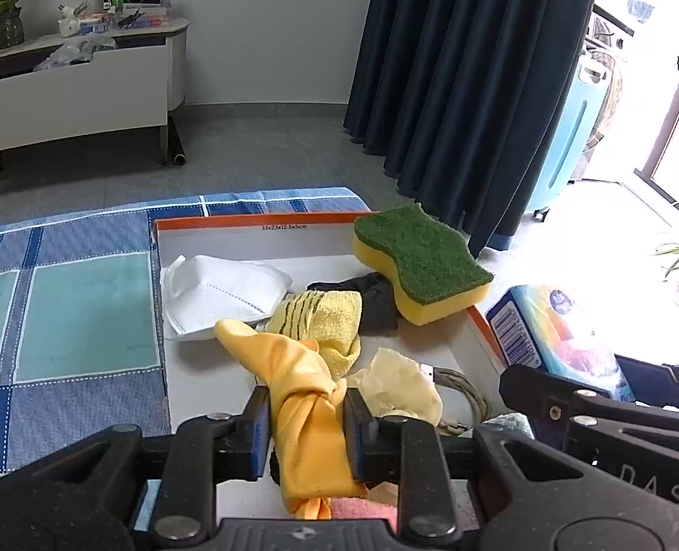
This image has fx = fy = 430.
1. Of the green-topped sponge at (419, 264) and the striped yellow cloth at (326, 319), which has the smaller depth?
striped yellow cloth
2. Let me know the depth of the white tray at (309, 241). In cm, please. Number only.
38.0
3. Distance of the spot at pixel (396, 396) from the lens (cm)? Number only.
23.9
4. Depth estimate for the white mask at (216, 293), please. In cm, please. Number only.
26.8
5. I'd like the distance from the camera to the knotted orange cloth at (303, 397). In cm, please. Number only.
13.1
6. distance camera the dark rag at (375, 296)
In cm, please. Number only.
32.0
7. At what distance from the camera does the spot at pixel (353, 37) appear (cm)? Number only.
149.7
8. Which lies at the greater depth: the cream glove at (395, 379) or the spot at pixel (619, 355)?
cream glove at (395, 379)
